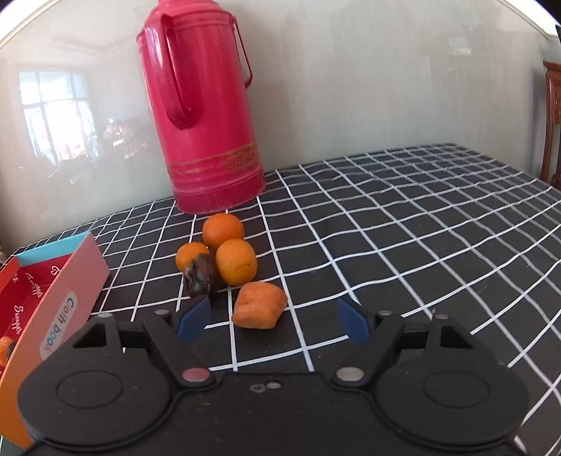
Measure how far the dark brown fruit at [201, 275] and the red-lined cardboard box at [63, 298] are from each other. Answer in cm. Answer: approx. 13.3 cm
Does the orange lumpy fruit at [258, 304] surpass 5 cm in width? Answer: no
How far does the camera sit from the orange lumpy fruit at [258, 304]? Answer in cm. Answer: approx. 16.3 cm
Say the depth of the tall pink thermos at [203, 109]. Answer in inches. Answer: approx. 11.5 in
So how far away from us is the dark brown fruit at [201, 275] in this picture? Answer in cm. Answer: approx. 19.5 cm
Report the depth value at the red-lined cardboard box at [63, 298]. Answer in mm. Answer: approx. 168 mm
